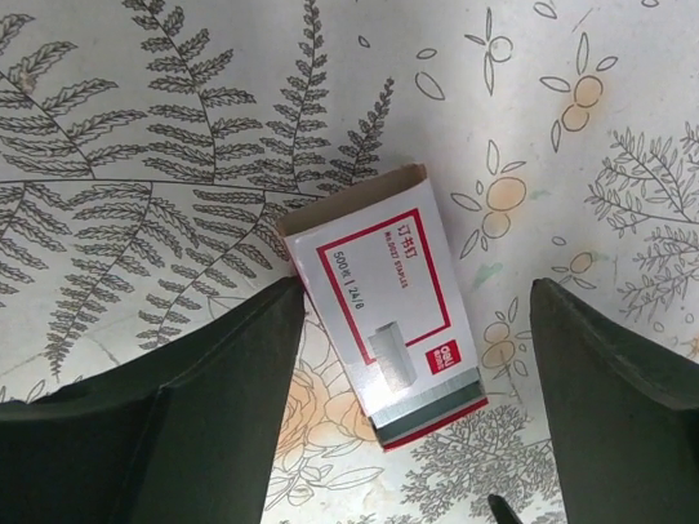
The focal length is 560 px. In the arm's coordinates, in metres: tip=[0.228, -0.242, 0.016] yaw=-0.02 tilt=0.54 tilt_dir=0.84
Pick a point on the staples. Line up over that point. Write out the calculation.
Staples: at (386, 303)
Going straight down, the gripper lands at: (414, 285)
Gap right in the picture ≈ -0.008 m
Gap up in the picture ≈ -0.004 m
Picture right, in the arm's axes = (cos(yaw), sin(yaw)) = (cos(-0.02), sin(-0.02)) = (1.000, -0.020)
Picture up, in the arm's axes = (-sin(yaw), cos(yaw)) = (0.020, 1.000)
Move = gap right * picture right + gap up * picture up = -0.008 * (1.000, -0.020) + (-0.004) * (0.020, 1.000) = (-0.008, -0.004) m
New position = tip + move = (0.228, -0.242) + (-0.008, -0.004) = (0.220, -0.246) m
Length of the move = sqrt((-0.008)^2 + (-0.004)^2) = 0.009 m
Lined up before moving (within 0.02 m)? 0.009 < 0.02, so yes
